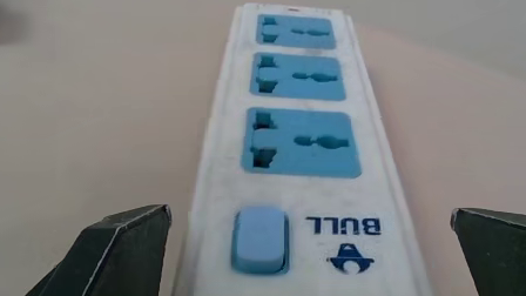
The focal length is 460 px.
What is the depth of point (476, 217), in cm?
9.4
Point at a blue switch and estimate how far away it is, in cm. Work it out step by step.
Pixel: (262, 227)
Edges: (260, 206), (260, 274)
Size in the image = 274 - 206 = 68 px
Real size ≈ 1.6 cm
Distance from the camera = focal length * real size / size in the image = 460 * 1.6 / 68 = 10.8 cm
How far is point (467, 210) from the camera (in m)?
0.097
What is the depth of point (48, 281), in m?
0.065
